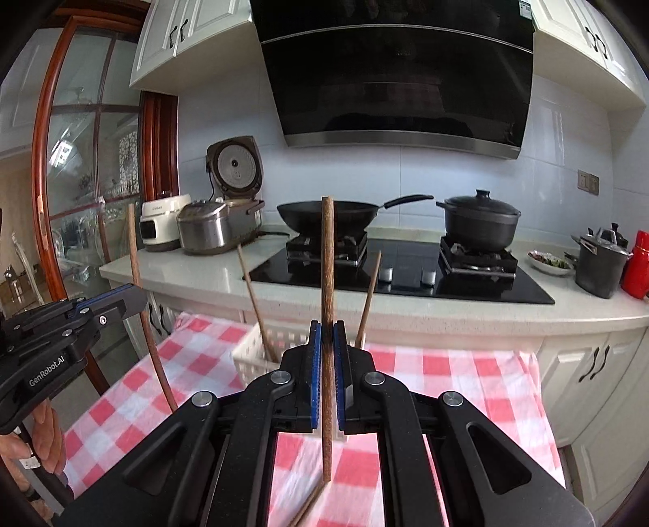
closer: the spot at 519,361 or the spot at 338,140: the spot at 519,361
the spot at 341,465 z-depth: 25.8 centimeters
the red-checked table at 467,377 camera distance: 38.7 centimeters
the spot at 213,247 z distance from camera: 80.7 centimeters
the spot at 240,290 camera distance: 56.4 centimeters
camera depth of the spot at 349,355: 9.1 centimeters
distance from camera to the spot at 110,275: 73.6 centimeters
